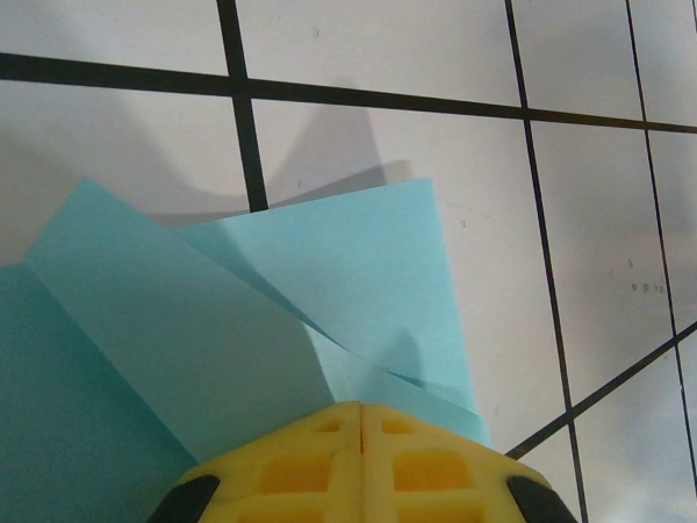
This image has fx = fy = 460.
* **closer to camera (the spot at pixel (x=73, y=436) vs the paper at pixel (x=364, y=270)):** The spot at pixel (x=73, y=436)
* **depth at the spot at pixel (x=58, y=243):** 2.5 in
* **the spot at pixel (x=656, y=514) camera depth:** 7.3 in
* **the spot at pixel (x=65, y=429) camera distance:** 2.6 in
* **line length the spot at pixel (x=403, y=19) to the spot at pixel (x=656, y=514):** 8.3 in
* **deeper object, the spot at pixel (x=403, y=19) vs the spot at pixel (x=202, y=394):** The spot at pixel (x=403, y=19)
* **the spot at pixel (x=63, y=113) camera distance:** 2.8 in
